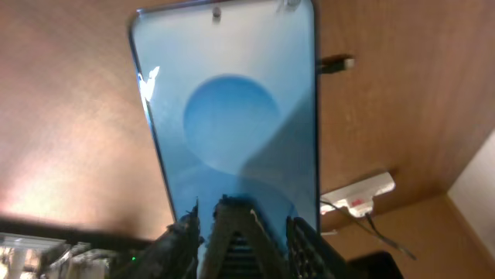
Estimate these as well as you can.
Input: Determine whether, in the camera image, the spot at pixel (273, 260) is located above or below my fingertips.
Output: below
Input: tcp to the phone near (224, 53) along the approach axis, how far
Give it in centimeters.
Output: around 3.3 cm
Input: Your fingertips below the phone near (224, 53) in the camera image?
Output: yes
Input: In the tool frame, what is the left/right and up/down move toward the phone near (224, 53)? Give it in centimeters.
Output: left: 0.8 cm / up: 5.9 cm
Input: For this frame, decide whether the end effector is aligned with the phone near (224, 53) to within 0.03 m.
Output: no
